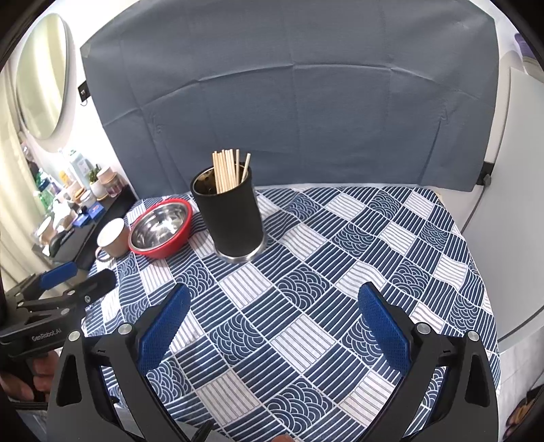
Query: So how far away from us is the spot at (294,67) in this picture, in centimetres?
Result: 33.3 centimetres.
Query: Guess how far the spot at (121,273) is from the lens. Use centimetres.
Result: 42.0 centimetres.
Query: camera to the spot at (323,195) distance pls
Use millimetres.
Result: 517 millimetres.
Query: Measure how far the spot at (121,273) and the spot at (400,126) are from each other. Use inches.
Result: 30.3 inches.
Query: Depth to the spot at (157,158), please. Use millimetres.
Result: 526 millimetres.
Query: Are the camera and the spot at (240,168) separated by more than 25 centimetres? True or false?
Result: True.
